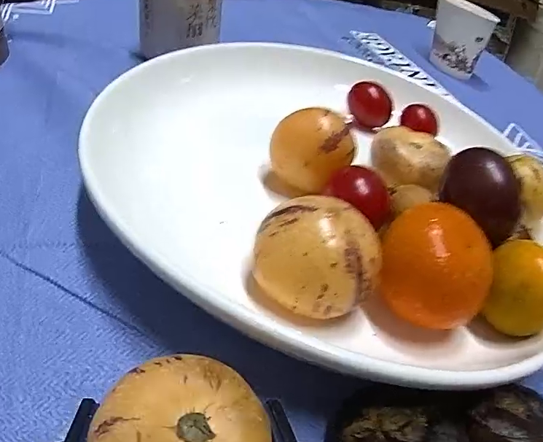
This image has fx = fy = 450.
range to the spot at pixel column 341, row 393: 14.8 cm
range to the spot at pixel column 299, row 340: 11.4 cm
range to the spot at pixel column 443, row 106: 29.4 cm
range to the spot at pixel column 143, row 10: 31.2 cm
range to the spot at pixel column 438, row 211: 15.4 cm
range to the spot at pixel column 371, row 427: 12.2 cm
